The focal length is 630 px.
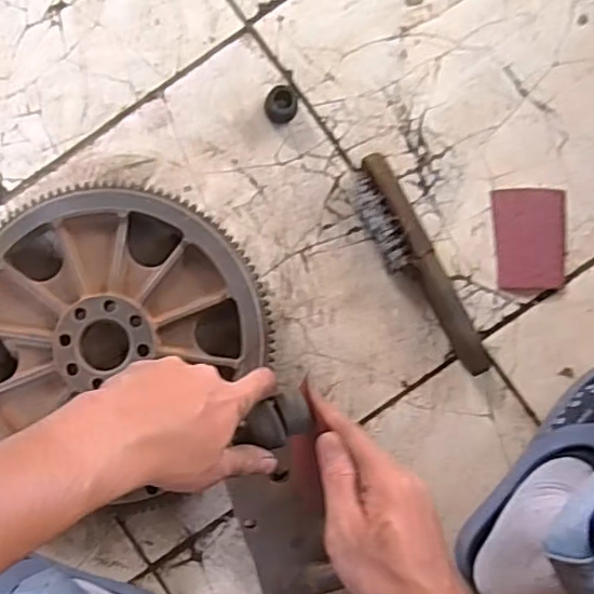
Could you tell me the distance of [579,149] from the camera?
2.419 feet

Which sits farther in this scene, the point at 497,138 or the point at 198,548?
the point at 497,138

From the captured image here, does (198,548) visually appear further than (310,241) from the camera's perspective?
No

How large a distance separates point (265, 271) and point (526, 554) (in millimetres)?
348

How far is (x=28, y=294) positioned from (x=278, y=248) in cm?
25.7

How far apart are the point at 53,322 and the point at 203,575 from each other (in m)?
0.29

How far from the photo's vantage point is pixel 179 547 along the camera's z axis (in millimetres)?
597

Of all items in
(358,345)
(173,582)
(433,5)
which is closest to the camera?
(173,582)

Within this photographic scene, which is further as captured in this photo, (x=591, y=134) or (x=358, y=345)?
(x=591, y=134)

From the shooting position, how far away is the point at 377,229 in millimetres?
667

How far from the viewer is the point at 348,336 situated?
668 mm

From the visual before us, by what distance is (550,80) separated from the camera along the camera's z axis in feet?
2.45

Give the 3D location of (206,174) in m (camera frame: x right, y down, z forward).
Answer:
(-0.099, -0.124, 0.674)

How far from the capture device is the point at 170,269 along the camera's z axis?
0.61 metres

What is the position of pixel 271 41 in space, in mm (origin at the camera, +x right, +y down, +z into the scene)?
(-36, -258, 709)

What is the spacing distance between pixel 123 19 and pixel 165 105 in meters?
0.10

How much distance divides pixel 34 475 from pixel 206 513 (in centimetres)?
39.6

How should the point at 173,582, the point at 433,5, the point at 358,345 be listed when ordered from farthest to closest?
the point at 433,5 > the point at 358,345 > the point at 173,582

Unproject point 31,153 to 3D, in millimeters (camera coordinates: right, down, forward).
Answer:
(-281, -150, 649)

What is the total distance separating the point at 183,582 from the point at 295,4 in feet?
1.99

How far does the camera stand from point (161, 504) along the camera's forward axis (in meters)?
0.59

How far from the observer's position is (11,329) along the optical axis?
0.58 metres

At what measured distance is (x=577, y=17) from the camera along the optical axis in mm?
761
